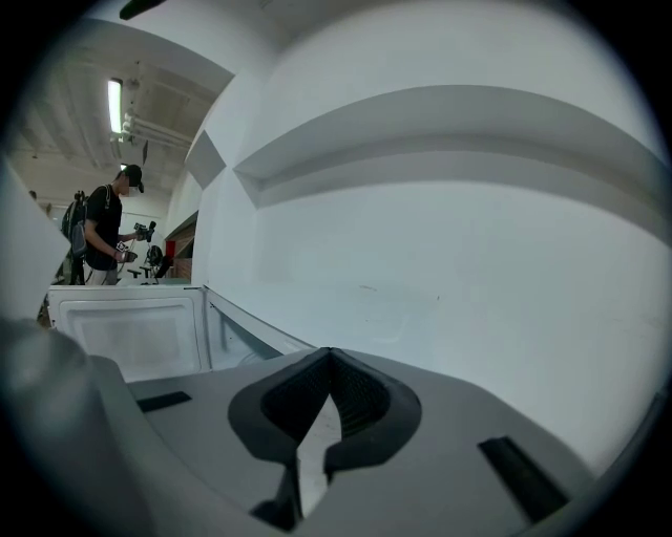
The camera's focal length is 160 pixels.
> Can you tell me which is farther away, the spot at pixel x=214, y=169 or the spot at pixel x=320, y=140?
That would be the spot at pixel x=214, y=169.
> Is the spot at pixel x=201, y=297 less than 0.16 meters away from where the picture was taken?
No.
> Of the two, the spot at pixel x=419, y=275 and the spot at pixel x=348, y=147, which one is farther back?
I think the spot at pixel x=348, y=147.
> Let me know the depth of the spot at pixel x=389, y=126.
Around 0.331 meters.
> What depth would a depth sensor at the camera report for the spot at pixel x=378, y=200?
Looks like 0.407 meters.
